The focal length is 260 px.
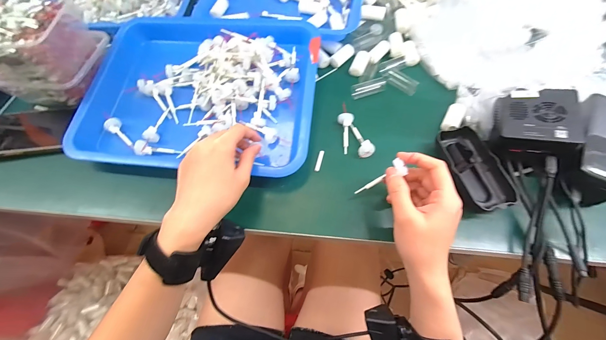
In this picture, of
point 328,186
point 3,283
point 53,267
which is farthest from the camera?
point 53,267

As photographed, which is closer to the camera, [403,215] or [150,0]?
[403,215]

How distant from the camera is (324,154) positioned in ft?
1.160

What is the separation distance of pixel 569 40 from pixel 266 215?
554 mm

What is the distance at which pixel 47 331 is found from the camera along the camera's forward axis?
2.312 ft

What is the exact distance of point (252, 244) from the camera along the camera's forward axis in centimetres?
45.9

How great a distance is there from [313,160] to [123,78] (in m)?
0.333

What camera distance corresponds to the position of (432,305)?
247 millimetres

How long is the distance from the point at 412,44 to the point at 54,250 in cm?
111.9

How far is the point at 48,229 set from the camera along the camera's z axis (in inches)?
28.59

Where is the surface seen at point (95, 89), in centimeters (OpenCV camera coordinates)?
(-30.8, -11.9, 38.3)

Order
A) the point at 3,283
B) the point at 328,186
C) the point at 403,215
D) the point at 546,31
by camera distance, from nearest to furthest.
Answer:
1. the point at 403,215
2. the point at 328,186
3. the point at 546,31
4. the point at 3,283

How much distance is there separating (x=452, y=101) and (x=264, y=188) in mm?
301

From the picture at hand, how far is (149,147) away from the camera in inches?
14.25

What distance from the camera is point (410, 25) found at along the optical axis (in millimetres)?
451

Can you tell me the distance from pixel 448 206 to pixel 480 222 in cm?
10.2

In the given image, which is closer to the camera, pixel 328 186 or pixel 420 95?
pixel 328 186

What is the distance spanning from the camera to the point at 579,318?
1.083 metres

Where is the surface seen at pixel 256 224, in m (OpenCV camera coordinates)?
(-0.058, 0.067, 0.319)

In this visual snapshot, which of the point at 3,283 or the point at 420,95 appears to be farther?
the point at 3,283

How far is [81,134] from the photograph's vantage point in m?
0.358

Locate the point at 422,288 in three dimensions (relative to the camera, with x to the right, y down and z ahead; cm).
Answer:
(11.6, 11.5, 25.1)

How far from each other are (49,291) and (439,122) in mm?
1099
